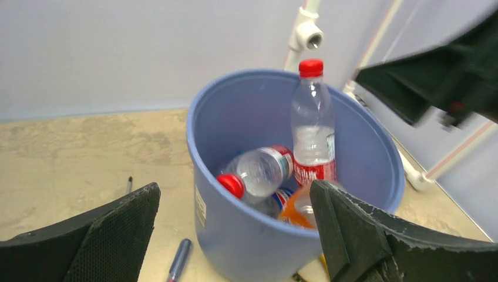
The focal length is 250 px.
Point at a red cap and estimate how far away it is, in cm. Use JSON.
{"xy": [310, 66], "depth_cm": 32.5}
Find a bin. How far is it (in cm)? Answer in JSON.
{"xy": [256, 248], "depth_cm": 25.3}
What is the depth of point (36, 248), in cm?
6.3
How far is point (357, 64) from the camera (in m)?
0.825
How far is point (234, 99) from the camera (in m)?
0.354
